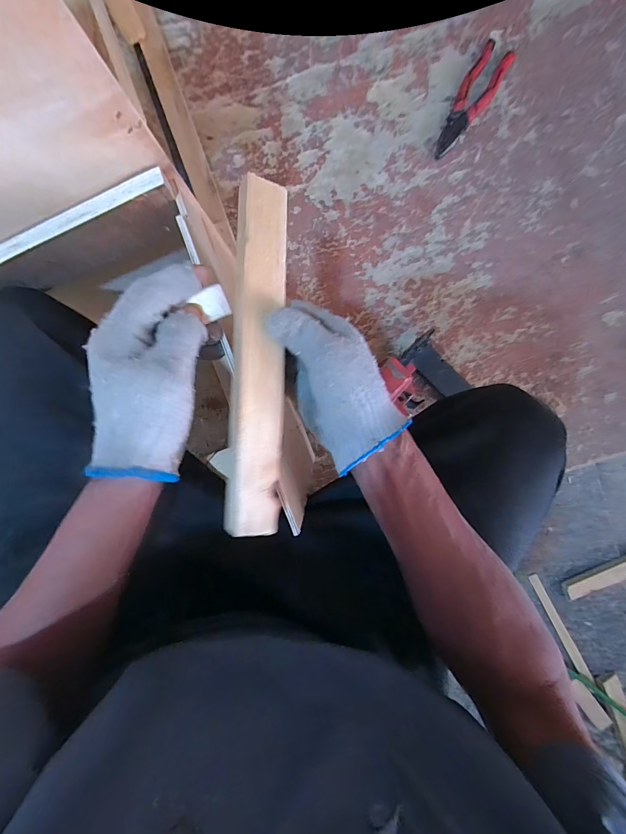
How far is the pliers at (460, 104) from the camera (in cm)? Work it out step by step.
Edges: (507, 51), (447, 151)
Real size across the line of sight: about 19.2 cm
Apparent size = sqrt((507 - 447)^2 + (151 - 51)^2) = 117 px
Focal length: about 360 px
Depth = focal length * real size / apparent size = 360 * 19.2 / 117 = 59.1 cm
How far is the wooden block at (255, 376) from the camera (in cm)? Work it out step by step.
Edges: (266, 179), (250, 536)
Real size across the line of sight: about 27.4 cm
Apparent size = sqrt((266 - 250)^2 + (536 - 179)^2) = 357 px
Depth = focal length * real size / apparent size = 360 * 27.4 / 357 = 27.6 cm
